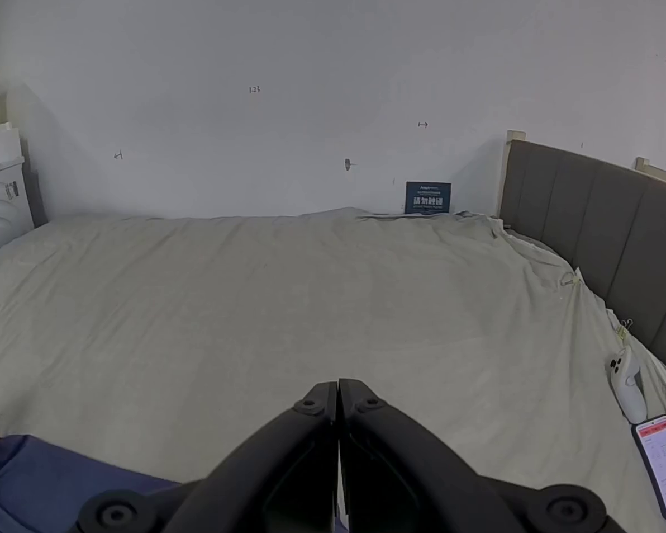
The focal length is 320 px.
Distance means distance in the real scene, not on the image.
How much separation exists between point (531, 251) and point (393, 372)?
542mm

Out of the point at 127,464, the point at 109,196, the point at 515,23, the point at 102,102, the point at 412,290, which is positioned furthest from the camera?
the point at 109,196

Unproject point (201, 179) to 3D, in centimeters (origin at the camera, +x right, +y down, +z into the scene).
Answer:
(-51.7, -33.5, 114.8)

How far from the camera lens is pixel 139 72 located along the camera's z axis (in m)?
0.953

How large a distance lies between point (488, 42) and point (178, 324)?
4.265 feet

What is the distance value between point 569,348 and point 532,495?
529mm

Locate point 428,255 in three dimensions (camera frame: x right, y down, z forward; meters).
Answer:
(0.239, -0.025, 0.775)

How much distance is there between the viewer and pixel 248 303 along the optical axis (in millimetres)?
611

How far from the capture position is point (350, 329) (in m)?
0.539

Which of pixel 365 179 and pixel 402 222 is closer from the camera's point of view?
pixel 402 222

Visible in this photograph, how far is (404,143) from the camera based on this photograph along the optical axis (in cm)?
107.3

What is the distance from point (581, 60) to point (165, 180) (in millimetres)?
1816

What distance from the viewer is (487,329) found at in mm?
510

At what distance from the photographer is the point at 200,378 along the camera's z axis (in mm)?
436

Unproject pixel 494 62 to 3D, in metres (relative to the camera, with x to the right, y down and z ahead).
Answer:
(0.596, -0.746, 0.909)

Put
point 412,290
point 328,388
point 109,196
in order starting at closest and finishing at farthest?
point 328,388 < point 412,290 < point 109,196

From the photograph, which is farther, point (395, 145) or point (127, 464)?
point (395, 145)

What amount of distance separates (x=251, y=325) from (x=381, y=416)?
0.502m

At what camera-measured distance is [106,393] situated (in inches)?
15.11

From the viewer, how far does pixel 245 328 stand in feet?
1.783

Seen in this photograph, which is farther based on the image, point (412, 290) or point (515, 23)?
point (515, 23)

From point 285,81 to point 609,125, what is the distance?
140.5cm

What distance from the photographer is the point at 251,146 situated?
109.3 cm
